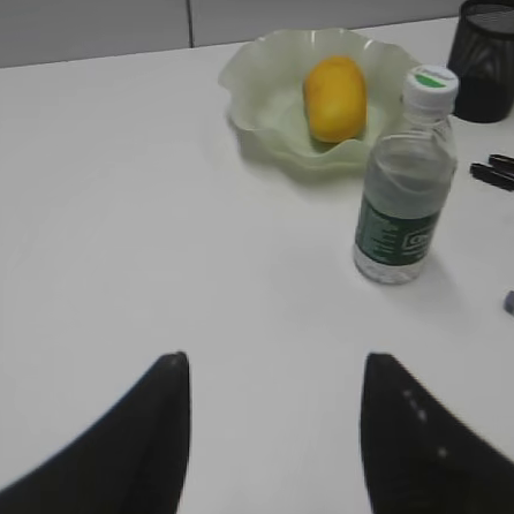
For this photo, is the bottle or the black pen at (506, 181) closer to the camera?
In this photo, of the bottle and the black pen at (506, 181), the one closer to the camera is the bottle.
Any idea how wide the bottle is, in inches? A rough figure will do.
In reality, the bottle is 2in wide.
